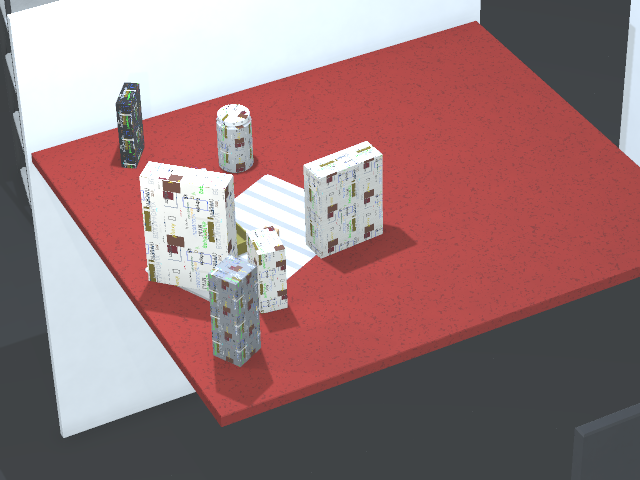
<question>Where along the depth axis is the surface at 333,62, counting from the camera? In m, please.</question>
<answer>5.31 meters</answer>
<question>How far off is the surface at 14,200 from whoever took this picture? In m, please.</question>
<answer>6.44 meters</answer>
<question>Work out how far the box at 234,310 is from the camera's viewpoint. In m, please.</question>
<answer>4.30 meters</answer>
